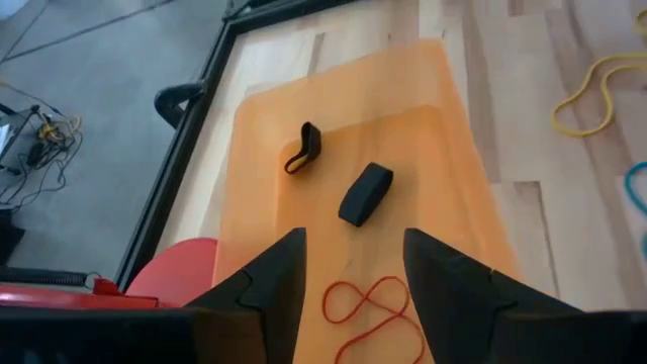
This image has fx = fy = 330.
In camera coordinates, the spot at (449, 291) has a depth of 2.9 in.
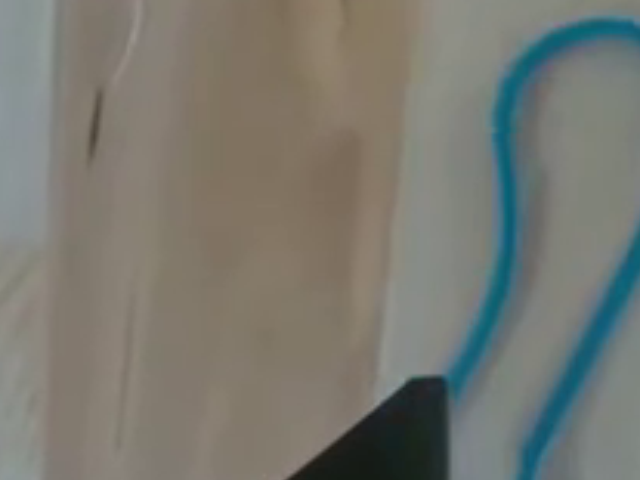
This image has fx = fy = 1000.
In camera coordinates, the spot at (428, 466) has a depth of 3.3 in.
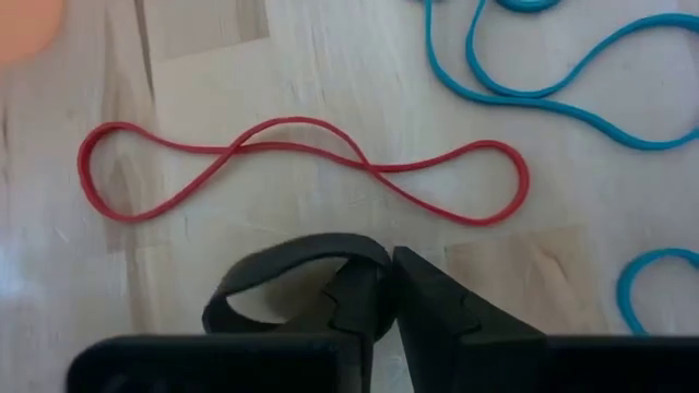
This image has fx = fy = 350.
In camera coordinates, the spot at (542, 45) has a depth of 4.4 in.
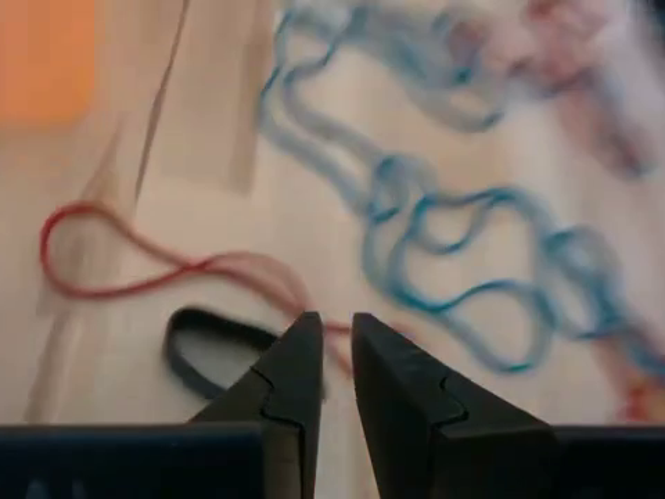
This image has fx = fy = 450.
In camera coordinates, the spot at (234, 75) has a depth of 8.4 in.
